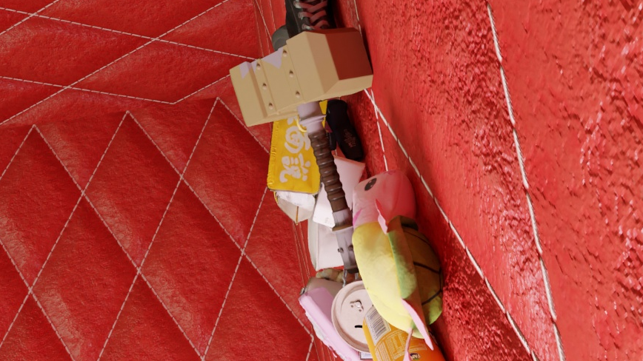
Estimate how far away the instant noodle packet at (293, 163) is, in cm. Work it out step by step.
Edge pixels: (277, 120), (304, 220)
True span parallel to the image plane ≈ 17.2 cm
Span in the image = √((304 - 277)² + (220 - 120)²) = 104 px
Focal length ≈ 680 px
Distance from the camera = focal length · true span / span in the image = 680 · 17.2 / 104 = 112.5 cm
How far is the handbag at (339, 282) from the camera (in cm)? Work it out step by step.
Edge pixels: (340, 268), (317, 337)
True span parallel to the image plane ≈ 14.1 cm
Span in the image = √((340 - 317)² + (337 - 268)²) = 73 px
Distance from the camera = focal length · true span / span in the image = 680 · 14.1 / 73 = 131.3 cm
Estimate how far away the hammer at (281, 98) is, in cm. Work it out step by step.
Edge pixels: (281, 46), (356, 271)
True span parallel to the image plane ≈ 33.1 cm
Span in the image = √((356 - 281)² + (271 - 46)²) = 237 px
Distance from the camera = focal length · true span / span in the image = 680 · 33.1 / 237 = 95.0 cm
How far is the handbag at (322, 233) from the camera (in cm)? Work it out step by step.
Edge pixels: (322, 186), (335, 268)
True span parallel to the image plane ≈ 14.9 cm
Span in the image = √((335 - 322)² + (268 - 186)²) = 83 px
Distance from the camera = focal length · true span / span in the image = 680 · 14.9 / 83 = 122.1 cm
